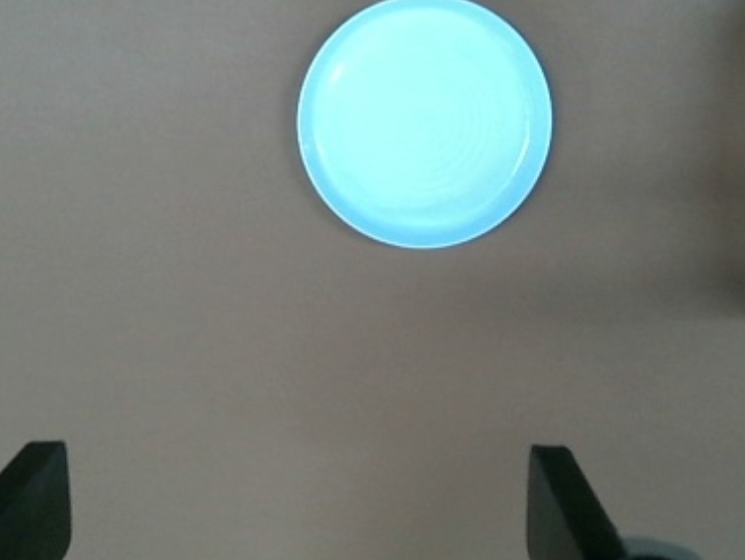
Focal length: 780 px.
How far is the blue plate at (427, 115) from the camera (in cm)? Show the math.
True size ≈ 18.5 cm
Opposite edges: (334, 212), (514, 32)
Size in the image = √((514 - 334)² + (212 - 32)²) = 255 px
Depth = focal length · true size / size in the image = 780 · 18.5 / 255 = 56.6 cm
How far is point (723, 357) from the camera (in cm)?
60.3
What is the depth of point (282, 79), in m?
0.590
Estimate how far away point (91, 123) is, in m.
0.601
